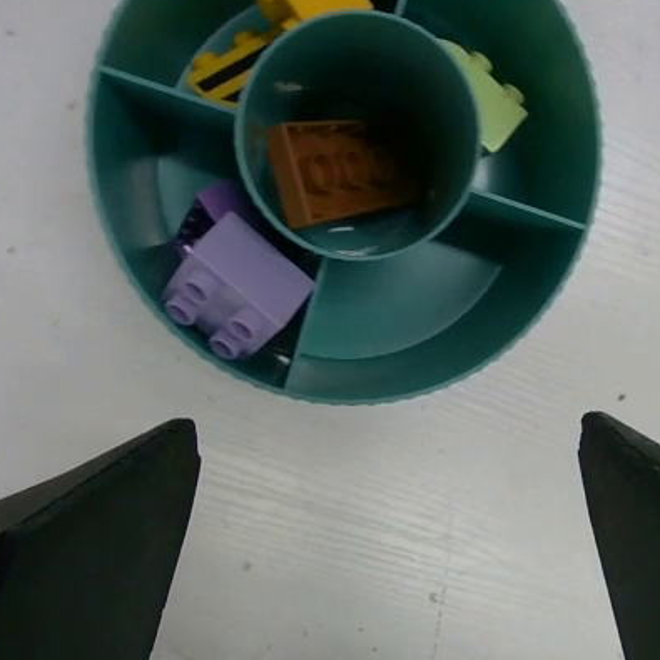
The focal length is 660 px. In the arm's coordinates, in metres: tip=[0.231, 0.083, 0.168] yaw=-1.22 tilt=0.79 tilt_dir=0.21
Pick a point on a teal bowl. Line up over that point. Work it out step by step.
Teal bowl: at (376, 386)
Where the gripper would land: (368, 388)
Error right in the picture ≈ 0.003 m
Error up in the picture ≈ 0.000 m
Picture right, in the arm's axes = (cos(yaw), sin(yaw)) = (cos(-1.22), sin(-1.22)) = (0.344, -0.939)
Picture up, in the arm's axes = (-sin(yaw), cos(yaw)) = (0.939, 0.344)
Move = error right × picture right + error up × picture up = 0.003 × (0.344, -0.939) + 0.000 × (0.939, 0.344) = (0.001, -0.003) m
New position = tip + move = (0.231, 0.083) + (0.001, -0.003) = (0.232, 0.080) m
Distance to move = √(0.001² + (-0.003)²) = 0.003 m
Lined up already (within 0.02 m)? 0.003 < 0.02, so yes
